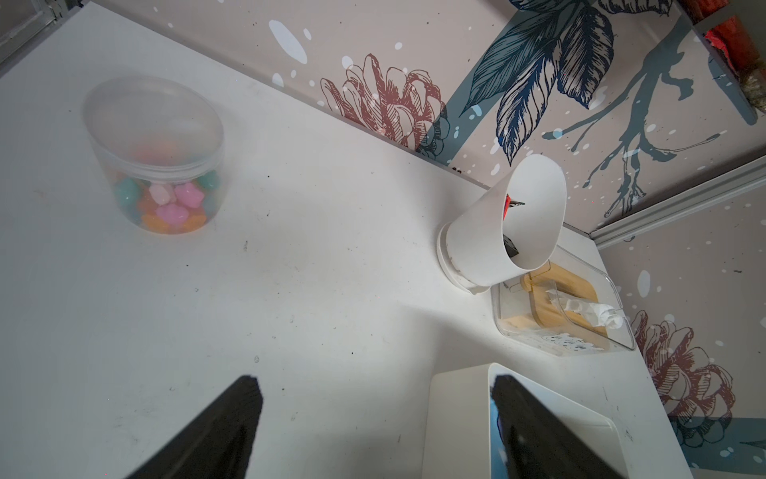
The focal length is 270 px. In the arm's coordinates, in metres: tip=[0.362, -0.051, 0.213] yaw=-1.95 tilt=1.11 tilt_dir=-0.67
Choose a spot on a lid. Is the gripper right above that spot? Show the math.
Lid: pixel (155, 128)
Going straight down, the gripper lands at: (270, 404)
Error right in the image ≈ -0.134 m
Error up in the image ≈ 0.163 m
Image right, in the arm's axes = (cos(yaw), sin(yaw)) = (cos(-1.95), sin(-1.95)) = (-0.370, -0.929)
Image up, in the arm's axes = (-sin(yaw), cos(yaw)) = (0.929, -0.370)
Move = error right · image right + error up · image up = -0.134 · (-0.370, -0.929) + 0.163 · (0.929, -0.370) = (0.201, 0.064) m
Goal = tip + move = (0.362, -0.051) + (0.201, 0.064) = (0.563, 0.013) m
Length of the move = √(0.201² + 0.064²) = 0.211 m
Lined up (within 0.02 m)? 0.211 ≥ 0.02, so no
